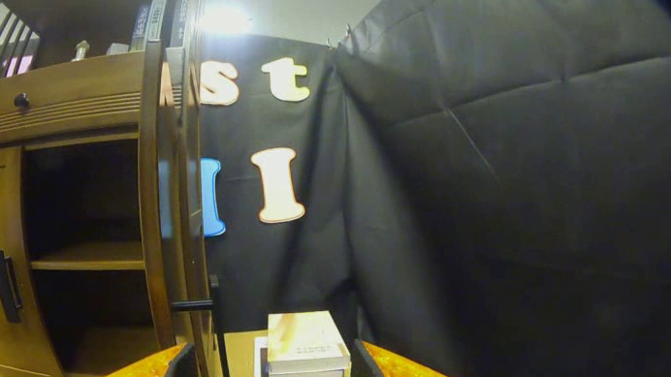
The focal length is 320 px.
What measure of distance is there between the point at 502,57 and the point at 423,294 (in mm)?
736

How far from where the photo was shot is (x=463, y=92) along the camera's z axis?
666mm

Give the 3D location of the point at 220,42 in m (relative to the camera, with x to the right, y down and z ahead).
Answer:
(-0.510, -0.823, 1.286)

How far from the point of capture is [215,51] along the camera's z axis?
126.6 centimetres

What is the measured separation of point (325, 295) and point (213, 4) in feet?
5.635

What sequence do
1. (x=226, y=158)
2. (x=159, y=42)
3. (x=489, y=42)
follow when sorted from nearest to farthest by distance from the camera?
(x=159, y=42) → (x=489, y=42) → (x=226, y=158)

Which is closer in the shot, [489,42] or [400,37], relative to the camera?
[489,42]

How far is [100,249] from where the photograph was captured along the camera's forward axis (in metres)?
0.406

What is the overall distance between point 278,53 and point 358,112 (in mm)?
568

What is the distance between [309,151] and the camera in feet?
4.302

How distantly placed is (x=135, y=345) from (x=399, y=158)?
3.042 ft

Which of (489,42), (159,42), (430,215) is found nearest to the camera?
(159,42)

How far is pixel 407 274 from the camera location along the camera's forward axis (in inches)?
36.45

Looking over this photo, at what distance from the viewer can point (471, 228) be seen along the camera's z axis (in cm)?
68.6

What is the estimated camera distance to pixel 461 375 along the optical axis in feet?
2.113

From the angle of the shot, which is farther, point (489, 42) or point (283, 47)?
point (283, 47)

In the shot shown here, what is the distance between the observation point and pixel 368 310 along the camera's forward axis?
1071 mm

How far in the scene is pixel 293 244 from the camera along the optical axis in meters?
1.232

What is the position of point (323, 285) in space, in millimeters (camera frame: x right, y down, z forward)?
(-40, 449, 1222)

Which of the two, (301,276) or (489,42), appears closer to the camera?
(489,42)

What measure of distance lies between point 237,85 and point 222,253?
828mm

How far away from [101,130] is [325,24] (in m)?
1.495

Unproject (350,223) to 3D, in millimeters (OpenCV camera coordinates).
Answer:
(63, 158, 1248)
